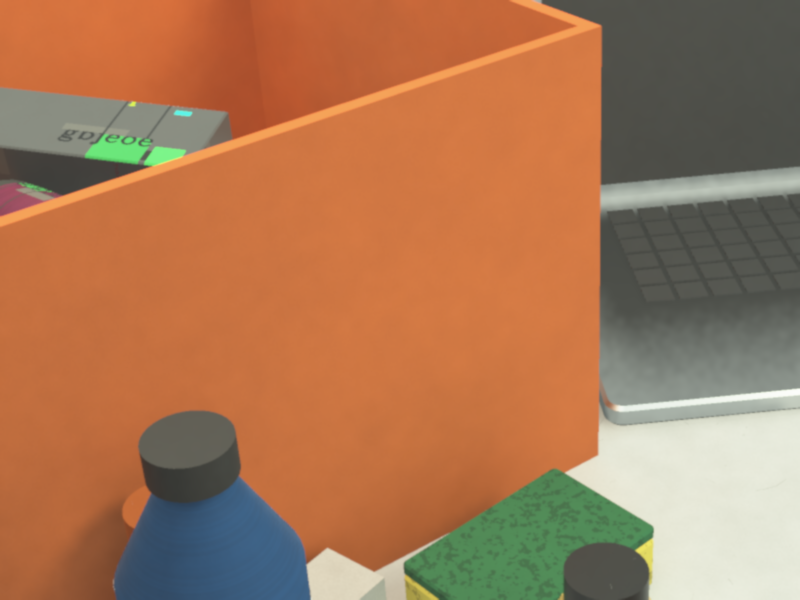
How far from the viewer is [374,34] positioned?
2.346 feet

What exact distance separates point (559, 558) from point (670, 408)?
0.152m

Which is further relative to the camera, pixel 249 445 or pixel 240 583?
pixel 249 445

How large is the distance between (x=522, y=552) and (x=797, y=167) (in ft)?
1.378

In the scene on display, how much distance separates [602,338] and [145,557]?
1.232 feet

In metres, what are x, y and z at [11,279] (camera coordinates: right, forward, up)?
(-0.129, 0.467, 0.007)

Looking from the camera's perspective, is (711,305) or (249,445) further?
(711,305)

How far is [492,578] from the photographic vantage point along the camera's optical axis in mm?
572

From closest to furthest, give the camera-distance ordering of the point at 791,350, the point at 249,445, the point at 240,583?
the point at 240,583 < the point at 249,445 < the point at 791,350

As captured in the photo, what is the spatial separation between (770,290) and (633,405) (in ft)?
0.448

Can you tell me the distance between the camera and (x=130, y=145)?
24.30 inches

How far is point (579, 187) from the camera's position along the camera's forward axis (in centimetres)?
60.8

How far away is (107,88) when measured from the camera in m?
0.786

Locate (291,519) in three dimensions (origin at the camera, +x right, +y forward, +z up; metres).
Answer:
(-0.045, 0.586, -0.091)

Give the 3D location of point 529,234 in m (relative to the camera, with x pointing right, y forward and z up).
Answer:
(0.055, 0.601, 0.028)

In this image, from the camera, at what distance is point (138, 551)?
442 mm

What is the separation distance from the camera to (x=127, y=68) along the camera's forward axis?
0.788 m

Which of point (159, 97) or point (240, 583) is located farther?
point (159, 97)

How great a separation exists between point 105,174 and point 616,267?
12.99 inches

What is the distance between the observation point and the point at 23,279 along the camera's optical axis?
470 millimetres

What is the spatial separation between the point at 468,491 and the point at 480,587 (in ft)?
0.267

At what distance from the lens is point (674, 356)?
73.9 cm

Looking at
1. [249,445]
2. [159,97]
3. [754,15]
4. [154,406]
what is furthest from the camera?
[754,15]
